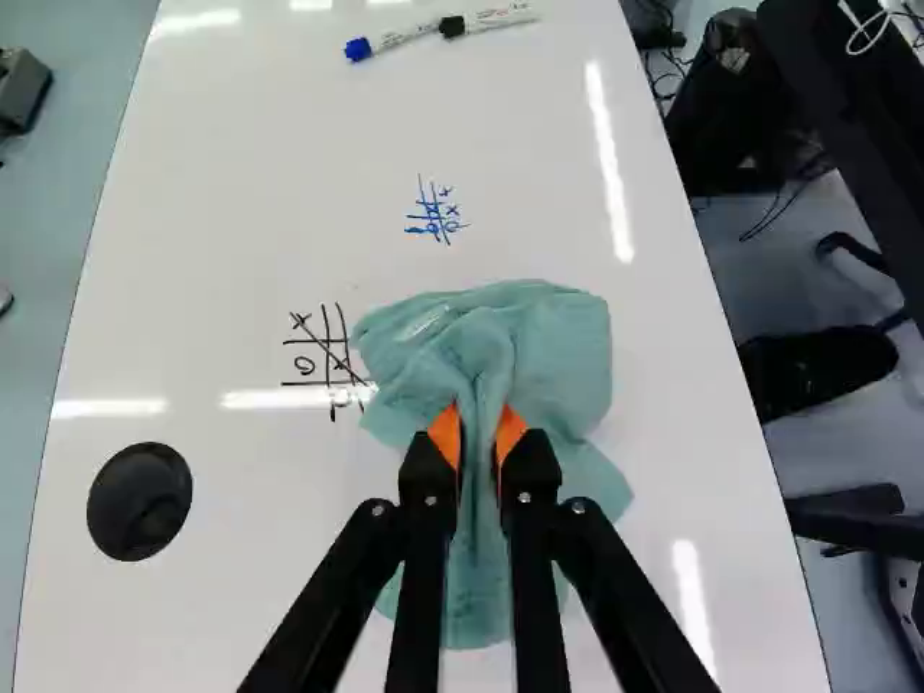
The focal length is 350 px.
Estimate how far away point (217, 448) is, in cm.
28.2
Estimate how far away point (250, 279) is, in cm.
32.3
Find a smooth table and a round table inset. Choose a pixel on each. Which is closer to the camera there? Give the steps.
Smooth table: pixel (217, 231), depth ~ 33.8 cm
Round table inset: pixel (137, 500), depth ~ 27.1 cm
Comparison: 27.1 < 33.8
Closer: round table inset
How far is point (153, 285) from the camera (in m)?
0.323
